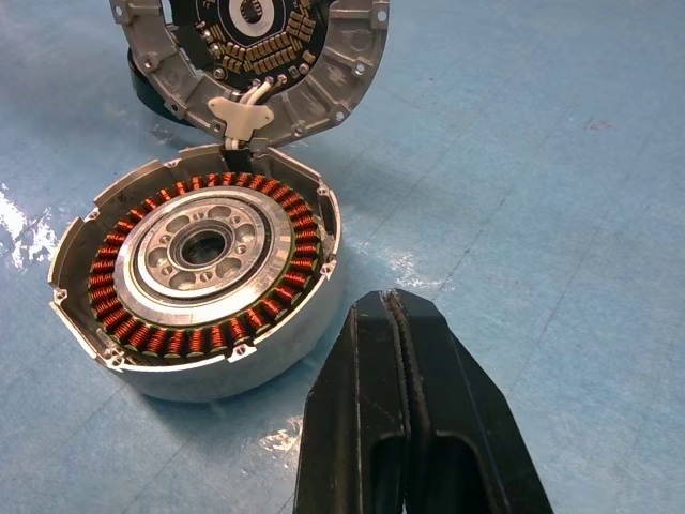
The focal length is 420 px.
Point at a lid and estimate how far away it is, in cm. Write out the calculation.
Pixel: (276, 69)
Edge pixels: (146, 75), (374, 75)
Size in pixels = 374 − 146 = 228 px
Physical size ≈ 8.8 cm
Distance = focal length × physical size ÷ size in pixels = 420 × 8.8 ÷ 228 = 16.2 cm
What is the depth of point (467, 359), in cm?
7.3
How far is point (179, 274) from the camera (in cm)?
14.3
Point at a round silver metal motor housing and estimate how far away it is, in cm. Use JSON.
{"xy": [172, 286], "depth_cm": 14.1}
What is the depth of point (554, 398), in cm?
13.8
